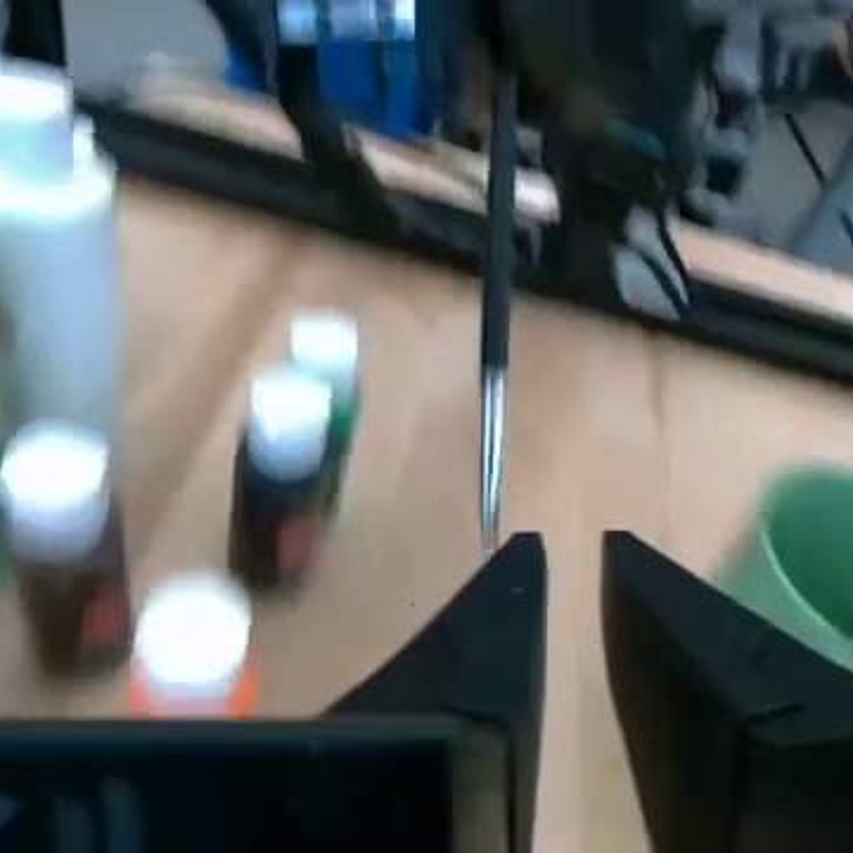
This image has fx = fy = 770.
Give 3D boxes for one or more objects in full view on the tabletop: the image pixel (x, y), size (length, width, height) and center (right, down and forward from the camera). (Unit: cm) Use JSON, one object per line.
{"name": "small brown bottle", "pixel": [283, 484], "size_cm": [3.4, 2.8, 10.1], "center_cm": [-5.3, 2.8, 29.0]}

